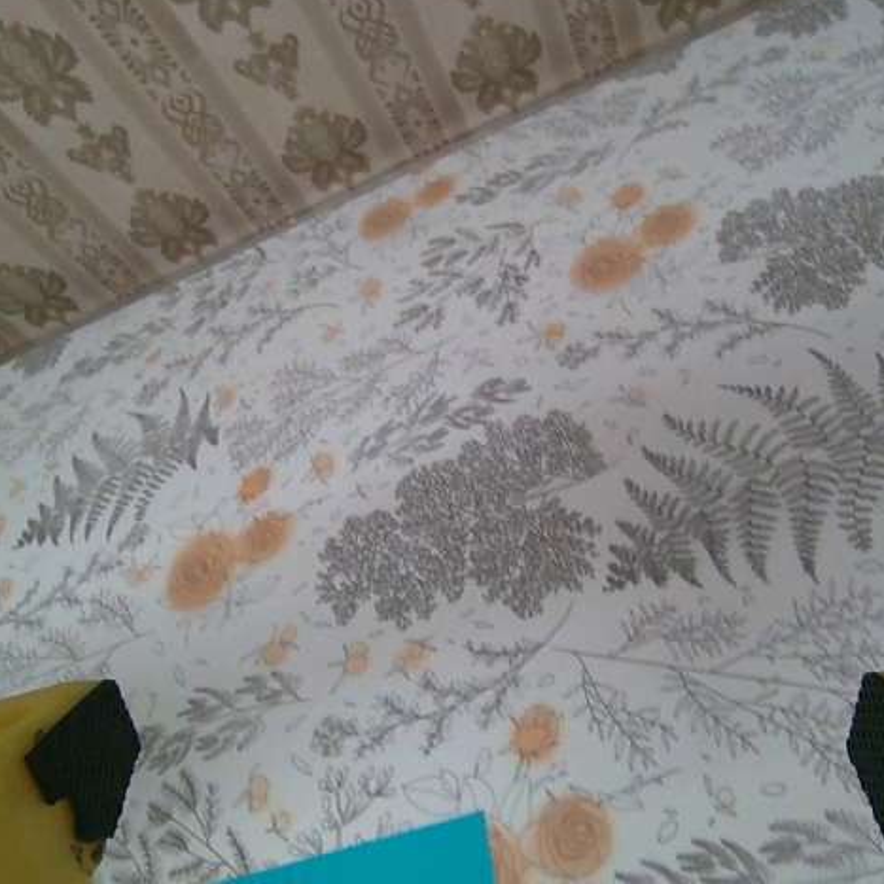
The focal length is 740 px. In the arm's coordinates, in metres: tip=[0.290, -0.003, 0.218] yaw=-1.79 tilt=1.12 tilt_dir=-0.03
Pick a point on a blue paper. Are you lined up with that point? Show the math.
Blue paper: pixel (451, 850)
Spot straight below the gripper: (718, 873)
Offset right in the image: about -0.098 m
Offset up in the image: about 0.013 m
Image right, in the arm's axes = (cos(yaw), sin(yaw)) = (cos(-1.79), sin(-1.79)) = (-0.217, -0.976)
Image up, in the arm's axes = (-sin(yaw), cos(yaw)) = (0.976, -0.217)
Move = offset right * image right + offset up * image up = -0.098 * (-0.217, -0.976) + 0.013 * (0.976, -0.217) = (0.034, 0.093) m
Goal = tip + move = (0.290, -0.003) + (0.034, 0.093) = (0.324, 0.090) m
Length of the move = sqrt(0.034^2 + 0.093^2) = 0.099 m
Lined up (within 0.02 m)? 0.099 >= 0.02, so no
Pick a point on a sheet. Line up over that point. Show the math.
Sheet: pixel (527, 495)
Spot straight below the gripper: (718, 873)
Offset right in the image: about -0.057 m
Offset up in the image: about 0.161 m
Image right, in the arm's axes = (cos(yaw), sin(yaw)) = (cos(-1.79), sin(-1.79)) = (-0.217, -0.976)
Image up, in the arm's axes = (-sin(yaw), cos(yaw)) = (0.976, -0.217)
Move = offset right * image right + offset up * image up = -0.057 * (-0.217, -0.976) + 0.161 * (0.976, -0.217) = (0.170, 0.021) m
Goal = tip + move = (0.290, -0.003) + (0.170, 0.021) = (0.460, 0.018) m
Length of the move = sqrt(0.170^2 + 0.021^2) = 0.171 m
Lined up already (within 0.02 m)? 0.171 >= 0.02, so no
